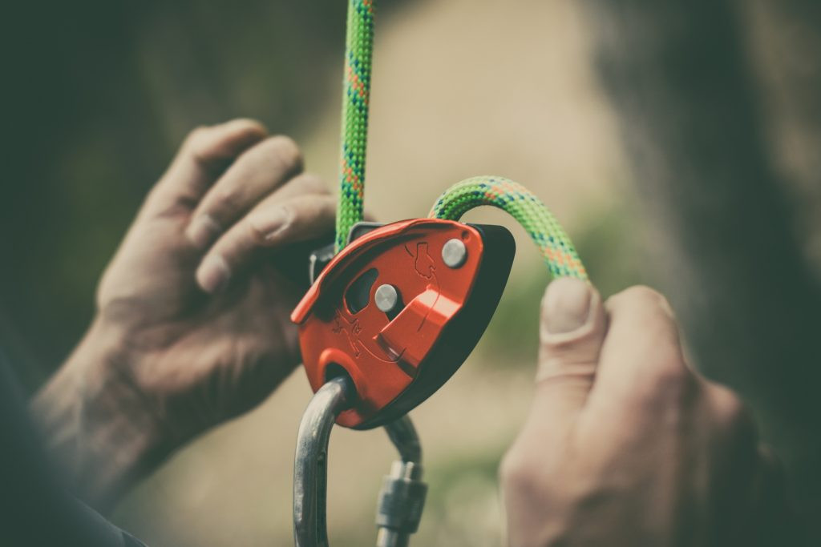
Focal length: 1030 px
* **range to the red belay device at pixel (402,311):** 13.9 inches
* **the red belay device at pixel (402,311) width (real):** 2.3 inches
